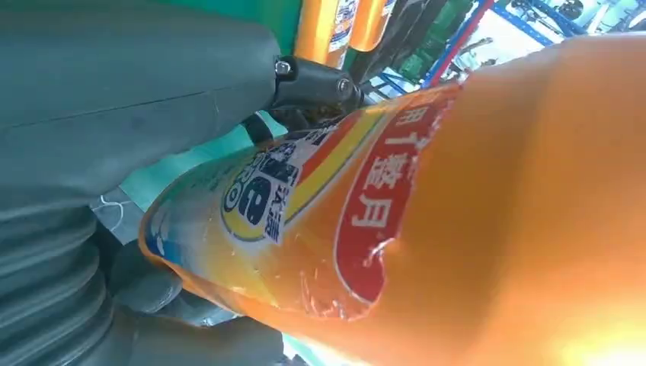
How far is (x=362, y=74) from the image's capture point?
32.14 inches
